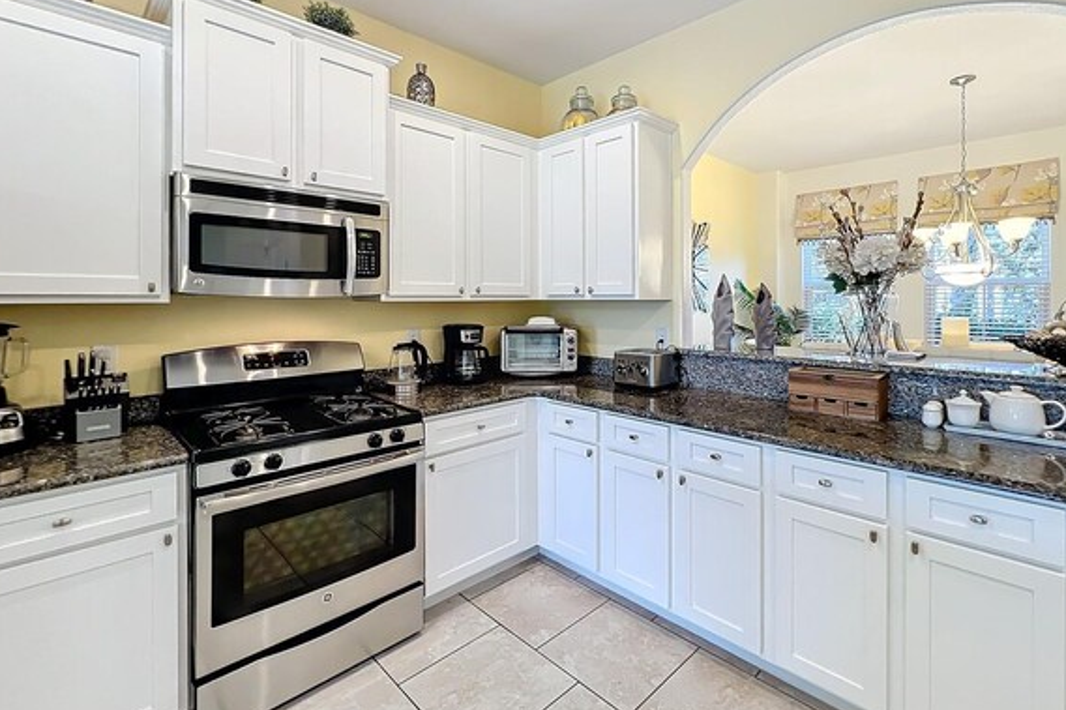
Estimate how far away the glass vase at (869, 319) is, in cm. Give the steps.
Endpoints: (875, 286), (871, 361)
True size ≈ 33.9 cm
Size in the image = √((875 − 871)² + (361 − 286)²) = 75 px
Focal length ≈ 500 px
Distance = focal length × true size / size in the image = 500 × 33.9 / 75 = 226.0 cm
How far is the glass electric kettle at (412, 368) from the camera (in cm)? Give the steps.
Endpoints: (411, 338), (408, 405)
True size ≈ 36.7 cm
Size in the image = √((411 − 408)² + (405 − 338)²) = 67 px
Distance = focal length × true size / size in the image = 500 × 36.7 / 67 = 273.9 cm
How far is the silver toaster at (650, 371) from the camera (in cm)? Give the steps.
Endpoints: (612, 370), (680, 368)
True size ≈ 35.6 cm
Size in the image = √((680 − 612)² + (370 − 368)²) = 68 px
Distance = focal length × true size / size in the image = 500 × 35.6 / 68 = 261.8 cm
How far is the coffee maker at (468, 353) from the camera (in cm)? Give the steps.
Endpoints: (464, 323), (464, 383)
True size ≈ 34.2 cm
Size in the image = 383 − 323 = 60 px
Distance = focal length × true size / size in the image = 500 × 34.2 / 60 = 285.0 cm
